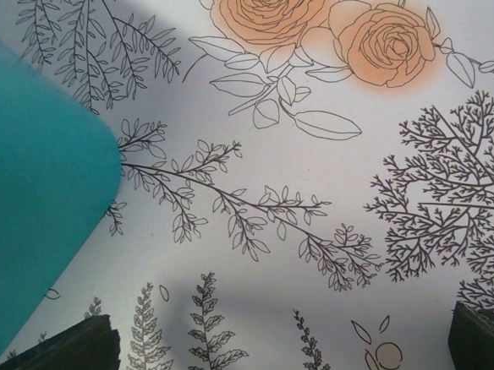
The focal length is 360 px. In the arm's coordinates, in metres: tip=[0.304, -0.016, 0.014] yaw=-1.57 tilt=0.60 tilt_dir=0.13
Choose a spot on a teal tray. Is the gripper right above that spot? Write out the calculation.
Teal tray: at (0, 194)
Where the gripper would land: (294, 329)
Offset right in the picture: about -0.061 m
Offset up in the picture: about 0.034 m
Picture right, in the arm's axes = (cos(yaw), sin(yaw)) = (cos(-1.57), sin(-1.57)) = (0.001, -1.000)
Picture up, in the arm's axes = (-sin(yaw), cos(yaw)) = (1.000, 0.001)
Move = offset right * picture right + offset up * picture up = -0.061 * (0.001, -1.000) + 0.034 * (1.000, 0.001) = (0.034, 0.061) m
Target = tip + move = (0.304, -0.016) + (0.034, 0.061) = (0.338, 0.045) m
Distance to move = sqrt(0.034^2 + 0.061^2) = 0.070 m
Lined up (within 0.02 m)? 0.070 >= 0.02, so no
